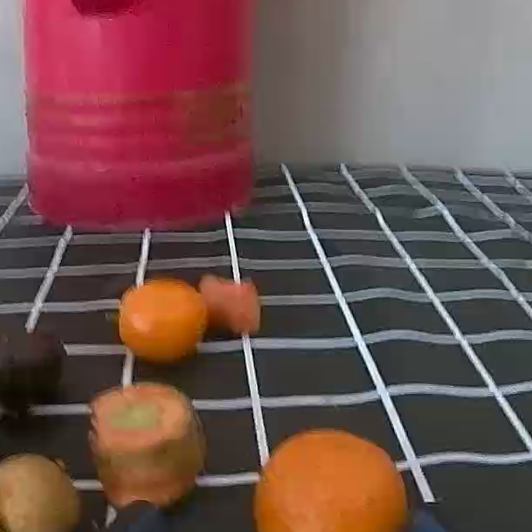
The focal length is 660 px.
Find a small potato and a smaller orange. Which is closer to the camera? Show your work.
Small potato: at (32, 500), depth ≈ 15.0 cm
Smaller orange: at (163, 318), depth ≈ 23.1 cm
Depths: 15.0 < 23.1
Closer: small potato
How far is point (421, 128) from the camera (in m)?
0.498
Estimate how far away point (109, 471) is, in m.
0.172
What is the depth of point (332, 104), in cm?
47.8
